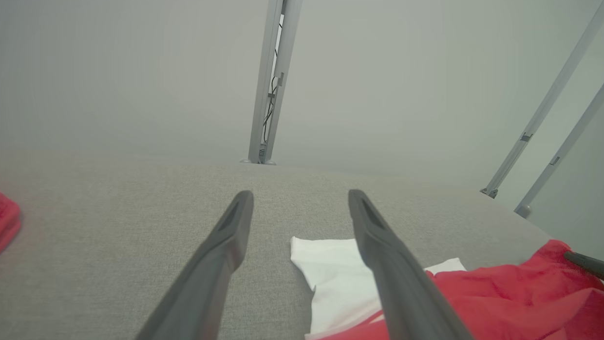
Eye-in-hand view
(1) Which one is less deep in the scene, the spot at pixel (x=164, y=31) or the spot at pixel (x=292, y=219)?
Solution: The spot at pixel (x=292, y=219) is the nearer one.
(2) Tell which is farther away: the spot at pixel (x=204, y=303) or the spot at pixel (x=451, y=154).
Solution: The spot at pixel (x=451, y=154) lies farther out.
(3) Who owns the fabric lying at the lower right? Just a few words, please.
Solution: The photo can't tell
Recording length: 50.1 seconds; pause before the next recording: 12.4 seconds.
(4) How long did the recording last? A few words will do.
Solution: 50.1 seconds
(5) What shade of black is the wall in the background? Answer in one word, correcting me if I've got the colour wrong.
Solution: Whitish
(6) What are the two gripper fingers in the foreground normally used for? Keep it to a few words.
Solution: Grasping and holding objects
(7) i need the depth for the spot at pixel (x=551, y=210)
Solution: 83.9 cm, roughly.
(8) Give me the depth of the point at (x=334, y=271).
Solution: 22.1 cm or so.
